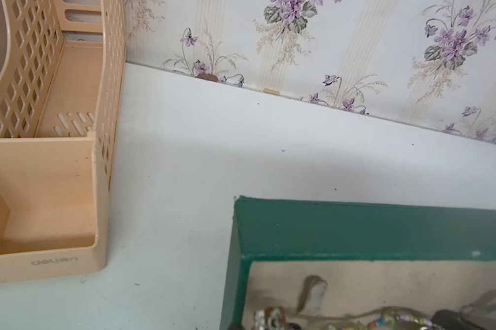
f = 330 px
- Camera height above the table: 29.9 cm.
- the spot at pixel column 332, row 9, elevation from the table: 11.5 cm.
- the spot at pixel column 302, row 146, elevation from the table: 0.0 cm.
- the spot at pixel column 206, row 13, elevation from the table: 7.1 cm.
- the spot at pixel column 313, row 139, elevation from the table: 0.0 cm.
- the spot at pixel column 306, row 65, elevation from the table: 3.3 cm.
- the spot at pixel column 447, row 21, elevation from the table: 13.6 cm.
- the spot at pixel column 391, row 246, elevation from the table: 20.5 cm.
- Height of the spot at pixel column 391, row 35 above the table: 10.1 cm.
